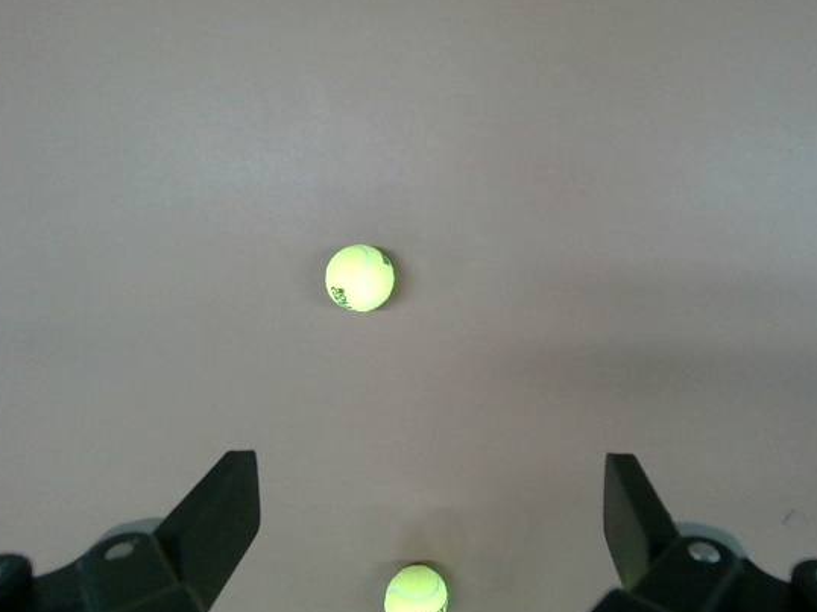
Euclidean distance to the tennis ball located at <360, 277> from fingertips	16.7 inches
